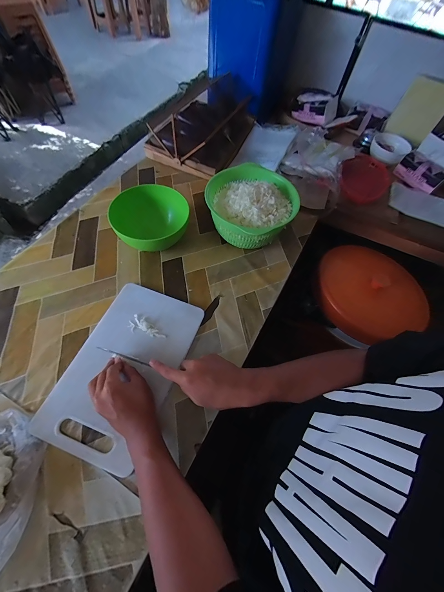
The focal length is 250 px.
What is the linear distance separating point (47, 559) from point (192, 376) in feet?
1.05

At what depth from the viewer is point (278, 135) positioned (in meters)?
0.83

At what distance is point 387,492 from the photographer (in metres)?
0.21

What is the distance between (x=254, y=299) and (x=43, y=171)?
2.38m

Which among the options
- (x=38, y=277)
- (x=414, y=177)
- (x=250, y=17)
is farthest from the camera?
(x=414, y=177)

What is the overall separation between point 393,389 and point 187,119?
92.2cm

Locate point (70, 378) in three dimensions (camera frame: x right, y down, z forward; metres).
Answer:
(-0.283, 0.154, 0.462)

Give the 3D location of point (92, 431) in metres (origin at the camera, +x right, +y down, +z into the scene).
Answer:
(-0.226, 0.237, 0.434)

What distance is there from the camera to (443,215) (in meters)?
0.78

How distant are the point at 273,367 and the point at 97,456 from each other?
0.33 meters

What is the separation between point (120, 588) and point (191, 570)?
0.16m

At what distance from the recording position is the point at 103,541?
36.6cm

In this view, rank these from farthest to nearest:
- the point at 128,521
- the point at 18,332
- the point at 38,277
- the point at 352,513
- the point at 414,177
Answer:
the point at 414,177 → the point at 38,277 → the point at 18,332 → the point at 128,521 → the point at 352,513

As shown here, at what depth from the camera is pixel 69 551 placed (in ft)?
1.17

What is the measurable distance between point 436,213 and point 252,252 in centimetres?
62.8

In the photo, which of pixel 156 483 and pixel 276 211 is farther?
pixel 276 211

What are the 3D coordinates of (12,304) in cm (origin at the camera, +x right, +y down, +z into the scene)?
(-45.7, 1.8, 54.0)

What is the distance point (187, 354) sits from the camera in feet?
1.69

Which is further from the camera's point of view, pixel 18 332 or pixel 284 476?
pixel 18 332

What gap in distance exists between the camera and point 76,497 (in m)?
0.39

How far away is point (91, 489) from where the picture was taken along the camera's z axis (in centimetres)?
39.6

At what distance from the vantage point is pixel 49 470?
0.40m

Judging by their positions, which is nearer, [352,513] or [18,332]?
[352,513]
